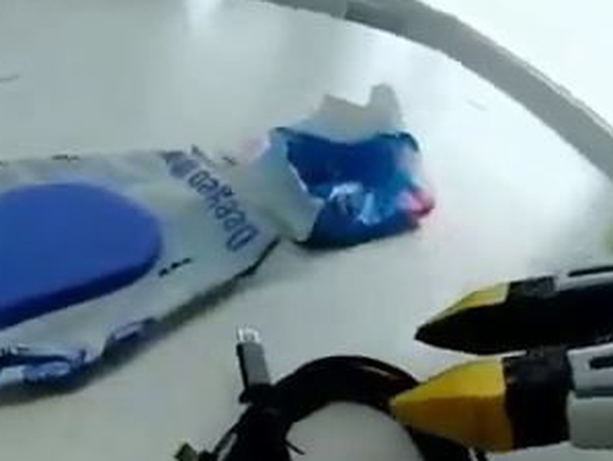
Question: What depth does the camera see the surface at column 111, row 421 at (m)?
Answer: Approx. 0.135 m

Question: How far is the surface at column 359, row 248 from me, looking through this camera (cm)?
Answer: Approx. 25.0 cm

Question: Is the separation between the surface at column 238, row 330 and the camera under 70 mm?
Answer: Nope

